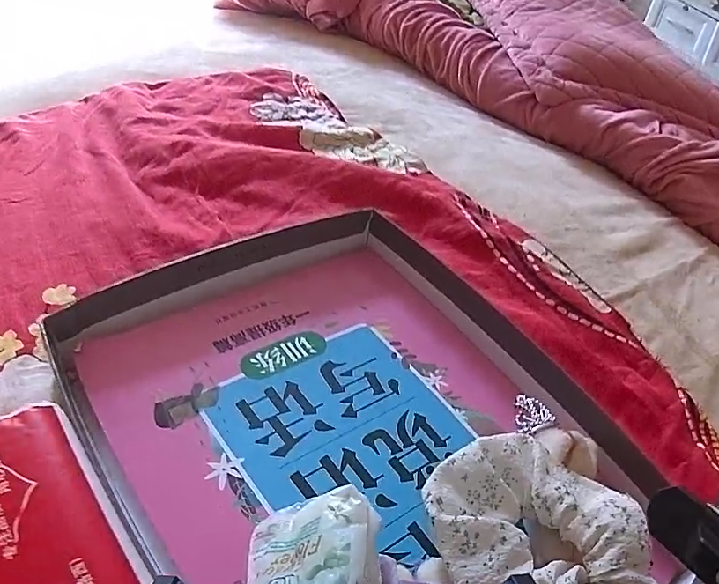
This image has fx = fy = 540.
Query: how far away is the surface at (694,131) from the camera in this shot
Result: 25.4 inches
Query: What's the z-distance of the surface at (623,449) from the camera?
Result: 10.0 inches
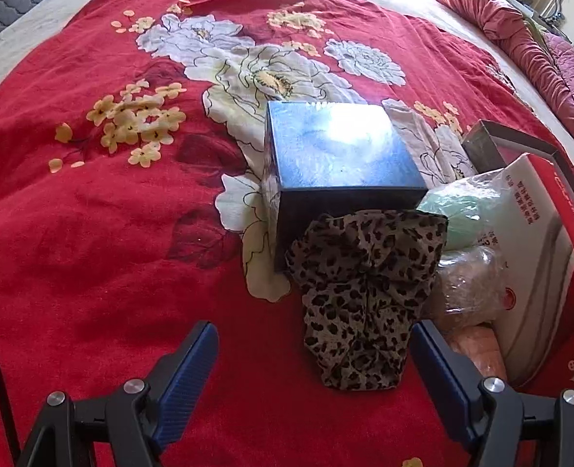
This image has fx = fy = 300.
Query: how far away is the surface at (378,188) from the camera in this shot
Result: 5.2 inches
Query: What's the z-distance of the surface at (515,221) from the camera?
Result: 6.0 inches
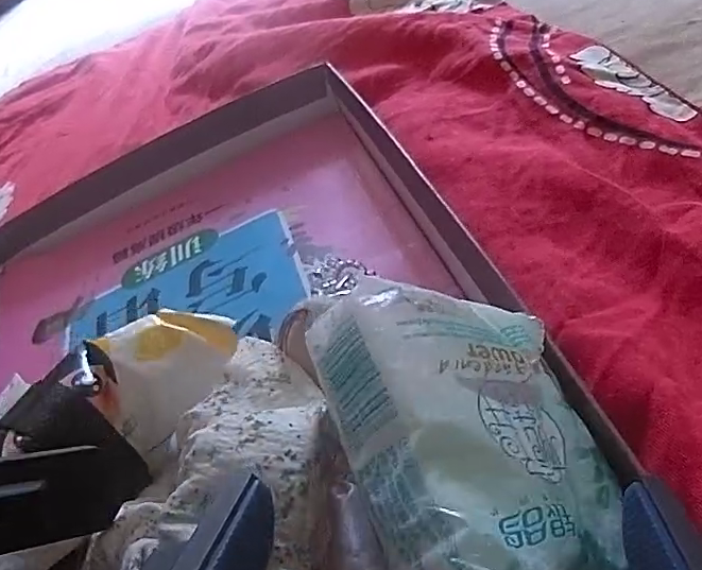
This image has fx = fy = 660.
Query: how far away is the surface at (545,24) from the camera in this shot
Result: 13.4 inches
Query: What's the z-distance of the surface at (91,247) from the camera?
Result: 12.9 inches
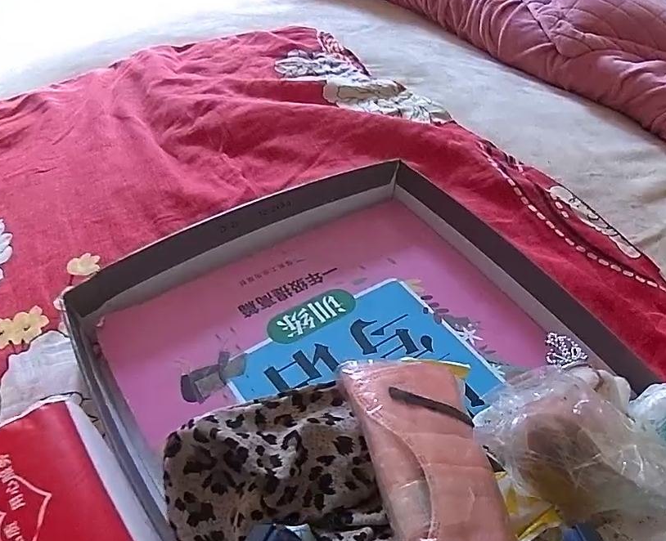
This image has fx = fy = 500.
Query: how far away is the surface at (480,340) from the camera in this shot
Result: 10.2 inches
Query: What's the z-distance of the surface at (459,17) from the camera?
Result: 26.7 inches
